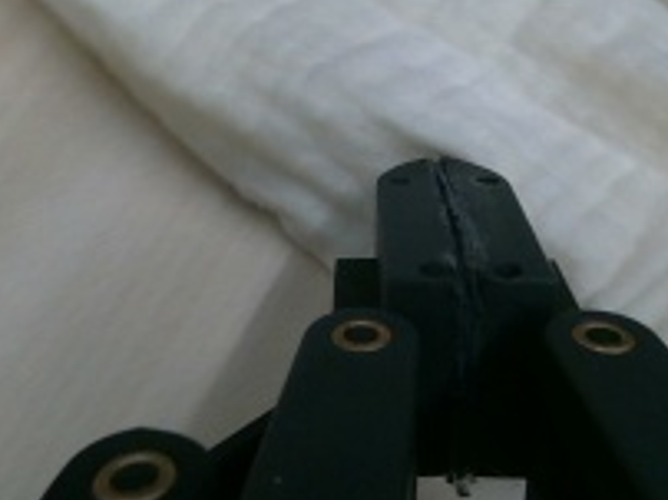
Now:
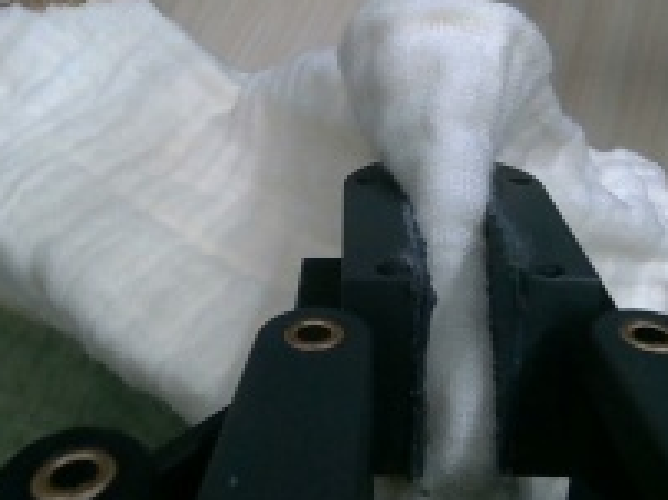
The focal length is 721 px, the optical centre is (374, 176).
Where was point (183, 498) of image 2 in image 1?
on the gripper
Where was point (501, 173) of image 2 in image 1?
moved
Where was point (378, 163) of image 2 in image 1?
moved
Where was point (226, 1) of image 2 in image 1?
out of view
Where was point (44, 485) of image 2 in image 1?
on the gripper
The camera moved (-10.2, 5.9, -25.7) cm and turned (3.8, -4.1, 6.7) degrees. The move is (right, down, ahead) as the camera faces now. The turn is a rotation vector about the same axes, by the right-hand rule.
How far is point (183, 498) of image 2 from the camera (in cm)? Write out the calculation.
Same point in image 1: it moves with the camera, so can't triangulate
Estimated depth ≈ 6.2 cm
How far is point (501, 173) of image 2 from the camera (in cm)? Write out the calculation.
Same point in image 1: it moved, so can't triangulate
Estimated depth ≈ 10.4 cm
